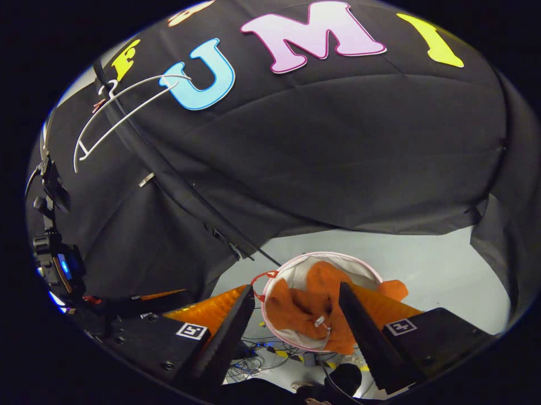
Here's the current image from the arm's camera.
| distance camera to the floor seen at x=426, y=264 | 25.0 inches |
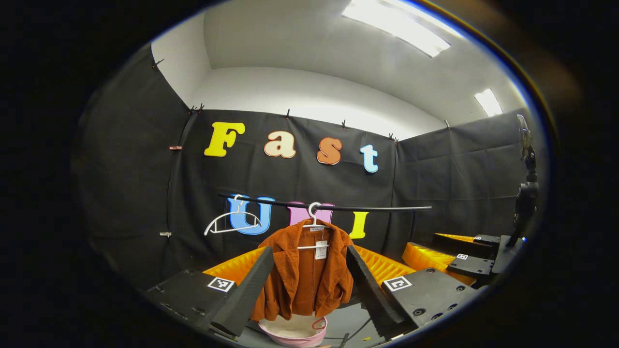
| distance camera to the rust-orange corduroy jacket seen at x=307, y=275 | 20.3 inches |
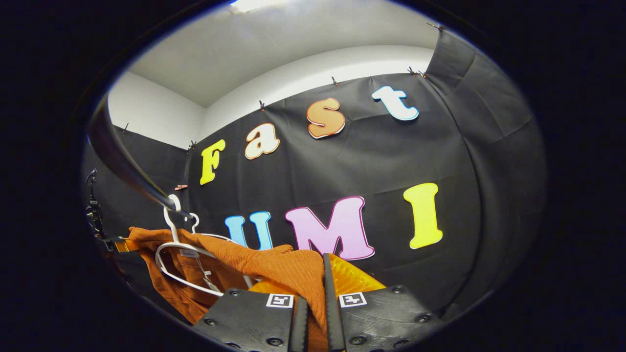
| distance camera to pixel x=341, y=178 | 25.1 inches |
